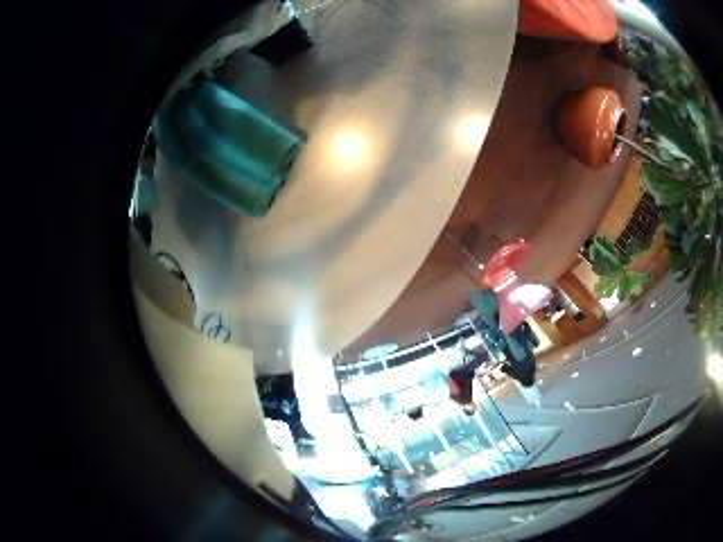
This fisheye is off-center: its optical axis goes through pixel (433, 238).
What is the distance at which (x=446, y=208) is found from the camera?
0.122m

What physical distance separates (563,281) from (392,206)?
7388 millimetres

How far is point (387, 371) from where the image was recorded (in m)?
2.452

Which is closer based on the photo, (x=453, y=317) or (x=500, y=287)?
(x=500, y=287)

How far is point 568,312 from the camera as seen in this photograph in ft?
14.972

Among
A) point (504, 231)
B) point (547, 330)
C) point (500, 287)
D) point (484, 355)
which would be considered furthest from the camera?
point (547, 330)

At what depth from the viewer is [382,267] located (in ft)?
0.433

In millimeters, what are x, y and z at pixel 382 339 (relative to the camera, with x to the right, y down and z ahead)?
(-719, 1450, 2149)

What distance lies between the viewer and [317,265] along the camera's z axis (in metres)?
0.102

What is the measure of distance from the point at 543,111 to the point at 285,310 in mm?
1552

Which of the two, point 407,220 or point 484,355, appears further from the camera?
point 484,355

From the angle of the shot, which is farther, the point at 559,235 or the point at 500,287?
the point at 559,235

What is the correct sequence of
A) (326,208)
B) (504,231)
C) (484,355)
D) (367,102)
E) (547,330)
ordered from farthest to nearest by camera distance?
1. (547,330)
2. (484,355)
3. (504,231)
4. (326,208)
5. (367,102)

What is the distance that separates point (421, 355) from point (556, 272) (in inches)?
172.49

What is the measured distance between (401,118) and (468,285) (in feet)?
7.030

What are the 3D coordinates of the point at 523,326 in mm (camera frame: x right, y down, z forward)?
(1177, 1152, 1908)

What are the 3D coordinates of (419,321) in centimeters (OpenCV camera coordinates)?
(-19.5, 114.8, 219.0)

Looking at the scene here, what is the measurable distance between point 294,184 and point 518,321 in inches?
50.82

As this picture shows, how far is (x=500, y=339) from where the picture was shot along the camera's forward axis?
2155mm

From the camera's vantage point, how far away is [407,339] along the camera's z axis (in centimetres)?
253.2

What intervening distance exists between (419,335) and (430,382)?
59.47 inches

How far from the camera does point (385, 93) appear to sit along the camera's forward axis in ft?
0.199

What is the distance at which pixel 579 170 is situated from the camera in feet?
5.102
